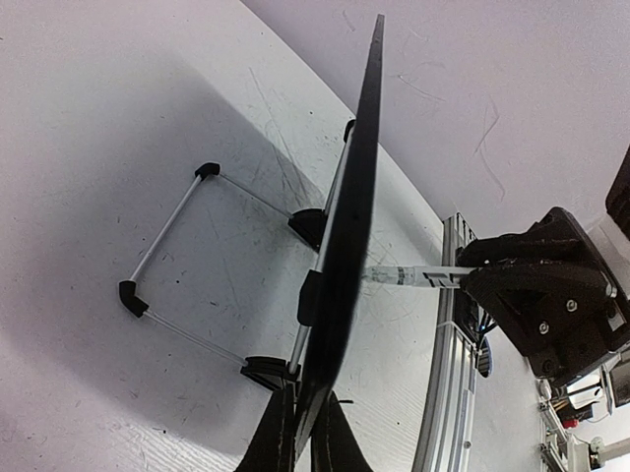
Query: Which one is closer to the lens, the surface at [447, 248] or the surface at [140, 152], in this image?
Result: the surface at [140, 152]
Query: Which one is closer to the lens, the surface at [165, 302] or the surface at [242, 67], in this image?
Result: the surface at [165, 302]
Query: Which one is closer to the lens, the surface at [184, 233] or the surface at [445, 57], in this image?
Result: the surface at [184, 233]
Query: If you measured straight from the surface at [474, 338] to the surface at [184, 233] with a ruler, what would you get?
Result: 47.2 cm
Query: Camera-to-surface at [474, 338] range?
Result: 48.3 cm
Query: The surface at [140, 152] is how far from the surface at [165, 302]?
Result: 12.8 cm
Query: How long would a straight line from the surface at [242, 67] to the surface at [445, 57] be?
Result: 35.6 cm
